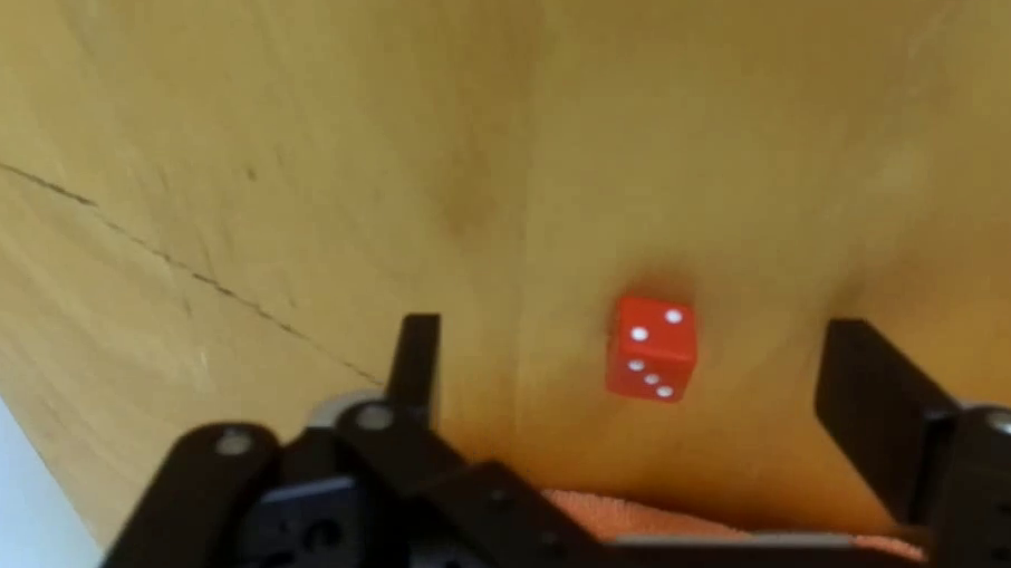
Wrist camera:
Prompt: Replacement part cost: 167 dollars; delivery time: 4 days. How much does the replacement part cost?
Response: 167 dollars

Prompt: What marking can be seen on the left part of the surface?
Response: A thin, dark, broken line

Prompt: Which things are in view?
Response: A red die, a wooden surface, a black gripper and a strip of orange, cloth-like material.

Prompt: Tell me the distance from the viewpoint to the die at 651,349. Report lengths in centimetres.
Response: 16.6 cm, roughly.

Prompt: How much is the width of the die at 651,349 (centimetres)?
Response: 1.7 cm, roughly.

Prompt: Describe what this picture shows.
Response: A red die with white dots sits on a wooden surface between the black fingers of a gripper.

